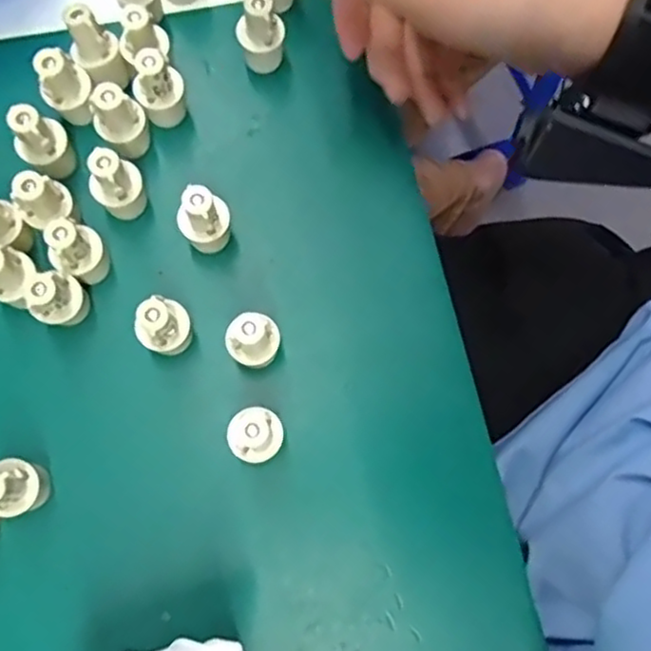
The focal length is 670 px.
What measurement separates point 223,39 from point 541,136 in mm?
182

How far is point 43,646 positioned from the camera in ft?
0.966

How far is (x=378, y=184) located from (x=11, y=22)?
0.215 metres

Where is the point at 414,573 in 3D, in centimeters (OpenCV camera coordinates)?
(4.1, 11.3, 30.6)

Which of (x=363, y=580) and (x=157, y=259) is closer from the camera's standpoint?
(x=363, y=580)

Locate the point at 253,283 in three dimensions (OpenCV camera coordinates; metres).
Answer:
(-0.036, -0.021, 0.334)

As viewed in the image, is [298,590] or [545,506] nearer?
[298,590]

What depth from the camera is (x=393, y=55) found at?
0.314m

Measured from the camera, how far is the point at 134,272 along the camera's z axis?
33.5cm

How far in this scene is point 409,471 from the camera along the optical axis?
314 millimetres

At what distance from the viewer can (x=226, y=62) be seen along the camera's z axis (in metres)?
0.362

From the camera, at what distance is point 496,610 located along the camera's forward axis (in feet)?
0.997

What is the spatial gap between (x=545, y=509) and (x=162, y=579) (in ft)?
0.648

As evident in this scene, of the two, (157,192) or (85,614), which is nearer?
(85,614)

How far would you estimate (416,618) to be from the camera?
30.2 centimetres

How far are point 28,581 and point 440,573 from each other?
18.5 centimetres

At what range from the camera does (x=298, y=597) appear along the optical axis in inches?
11.81

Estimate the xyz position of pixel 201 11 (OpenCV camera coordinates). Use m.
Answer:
(-0.068, -0.171, 0.371)

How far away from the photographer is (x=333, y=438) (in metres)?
0.315

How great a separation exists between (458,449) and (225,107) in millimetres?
212

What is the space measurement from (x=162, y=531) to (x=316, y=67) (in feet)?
0.803
